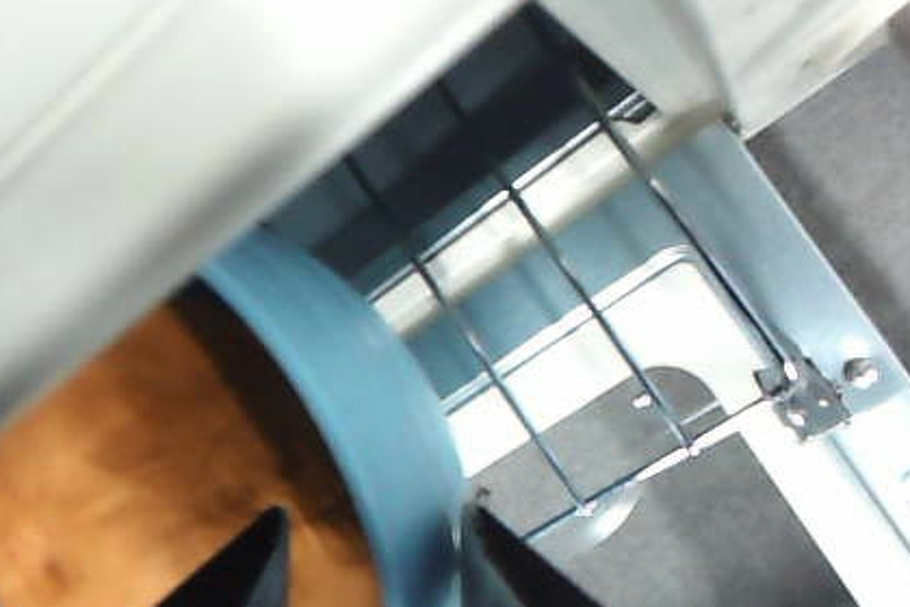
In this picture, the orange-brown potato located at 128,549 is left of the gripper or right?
left
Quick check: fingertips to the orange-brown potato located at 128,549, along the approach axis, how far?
7 millimeters
